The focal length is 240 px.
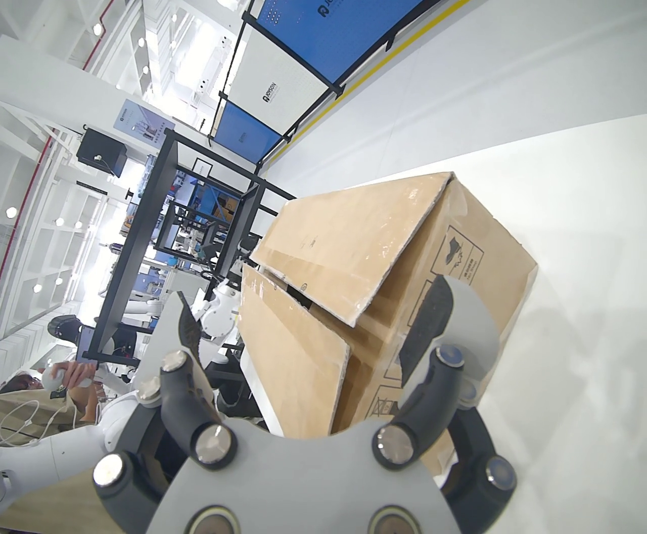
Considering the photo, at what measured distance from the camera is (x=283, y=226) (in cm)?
36.4

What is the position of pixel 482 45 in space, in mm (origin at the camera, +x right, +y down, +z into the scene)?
(880, -1220, 1215)

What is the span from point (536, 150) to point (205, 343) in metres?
0.701

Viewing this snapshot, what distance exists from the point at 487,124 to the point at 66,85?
13.074 ft

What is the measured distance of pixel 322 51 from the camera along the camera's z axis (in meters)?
2.325

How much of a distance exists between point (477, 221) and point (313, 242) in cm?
14.6

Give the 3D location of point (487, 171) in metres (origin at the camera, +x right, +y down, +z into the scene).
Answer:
(0.215, -0.126, 0.308)

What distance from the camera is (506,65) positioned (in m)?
1.067

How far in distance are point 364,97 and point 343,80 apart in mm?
632

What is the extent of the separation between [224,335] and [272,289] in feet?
1.369

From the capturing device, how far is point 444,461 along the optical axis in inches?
9.61

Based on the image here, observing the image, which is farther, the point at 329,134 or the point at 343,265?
the point at 329,134

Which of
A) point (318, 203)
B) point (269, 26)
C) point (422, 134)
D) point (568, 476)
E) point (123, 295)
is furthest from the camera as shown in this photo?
point (269, 26)

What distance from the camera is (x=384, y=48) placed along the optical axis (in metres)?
2.175

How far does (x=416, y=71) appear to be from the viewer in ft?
5.409

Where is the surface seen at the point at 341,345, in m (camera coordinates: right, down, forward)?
(0.012, 0.047, 0.148)

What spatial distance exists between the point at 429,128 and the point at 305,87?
2081 mm

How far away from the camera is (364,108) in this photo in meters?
2.099

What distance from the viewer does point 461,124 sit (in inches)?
47.10

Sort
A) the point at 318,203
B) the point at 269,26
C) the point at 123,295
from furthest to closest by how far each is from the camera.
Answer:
the point at 269,26 → the point at 123,295 → the point at 318,203

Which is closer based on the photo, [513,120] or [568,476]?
[568,476]

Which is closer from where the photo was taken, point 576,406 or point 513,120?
point 576,406

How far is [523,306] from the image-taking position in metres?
0.238
